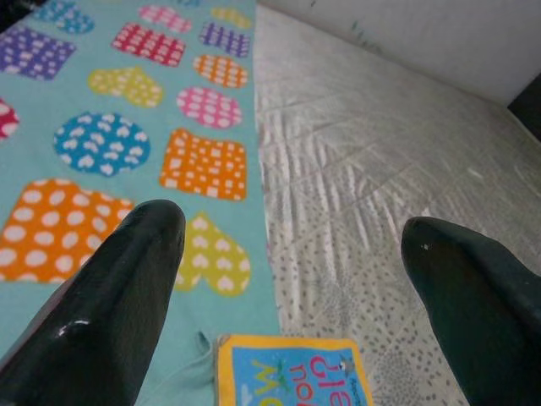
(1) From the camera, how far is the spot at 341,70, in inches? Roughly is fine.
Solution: 42 in
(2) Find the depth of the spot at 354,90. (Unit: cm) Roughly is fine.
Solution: 98 cm
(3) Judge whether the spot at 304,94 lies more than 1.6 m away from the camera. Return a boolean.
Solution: False
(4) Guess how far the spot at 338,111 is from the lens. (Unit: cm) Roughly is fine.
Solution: 86 cm
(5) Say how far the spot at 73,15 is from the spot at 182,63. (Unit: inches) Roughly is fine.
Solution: 9 in
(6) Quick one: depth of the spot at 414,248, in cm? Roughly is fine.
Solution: 9 cm
